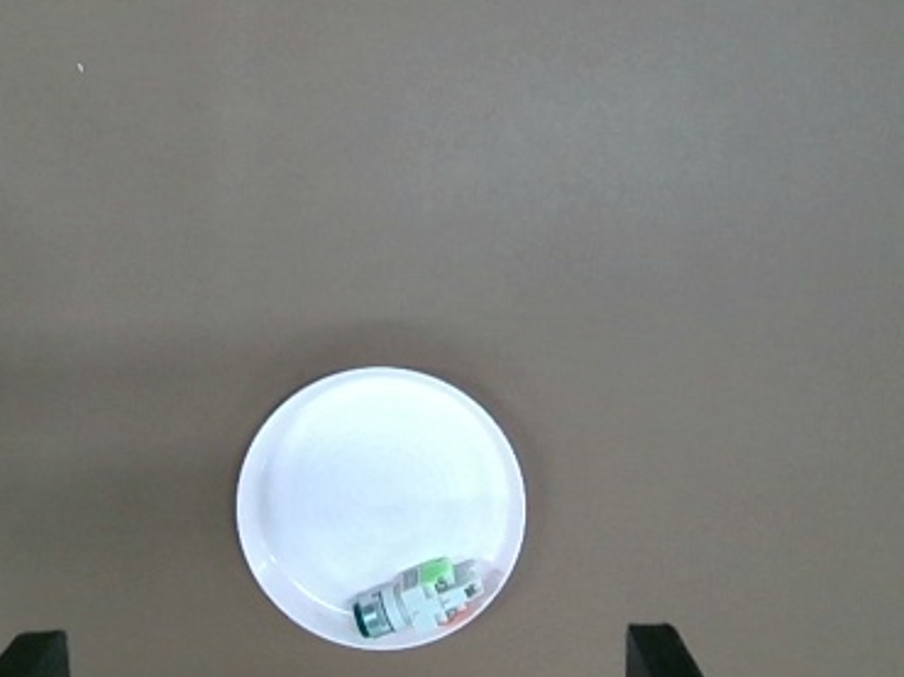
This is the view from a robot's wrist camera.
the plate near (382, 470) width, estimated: 184 mm.
